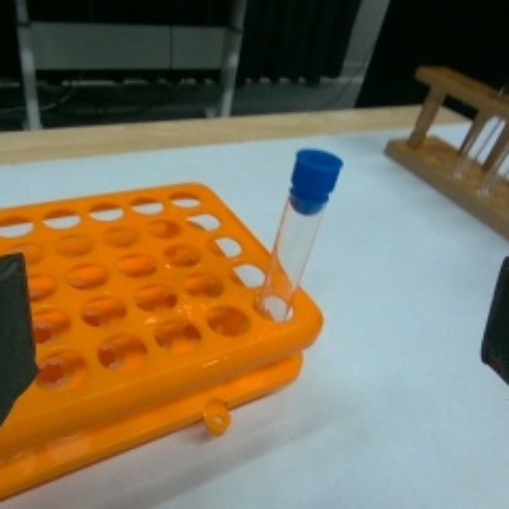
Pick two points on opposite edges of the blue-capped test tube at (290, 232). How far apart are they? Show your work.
True span ≈ 1.4 cm
Endpoints: (278, 228), (312, 240)
Span in the image = √((312 - 278)² + (240 - 228)²) = 36 px
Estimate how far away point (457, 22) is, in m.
1.205
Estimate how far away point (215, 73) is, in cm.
227.2
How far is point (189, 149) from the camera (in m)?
0.410
